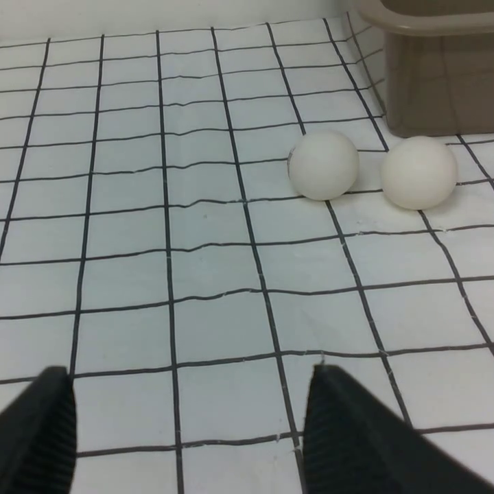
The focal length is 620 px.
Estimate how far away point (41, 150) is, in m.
0.420
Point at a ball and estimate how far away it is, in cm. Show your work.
Location: (325, 160)
Edge pixels: (287, 166), (358, 166)
Apparent size = 358 - 287 = 71 px
Actual size ~ 3.9 cm
Distance = focal length * actual size / apparent size = 620 * 3.9 / 71 = 34.1 cm
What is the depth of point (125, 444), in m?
0.258
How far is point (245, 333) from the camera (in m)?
0.295
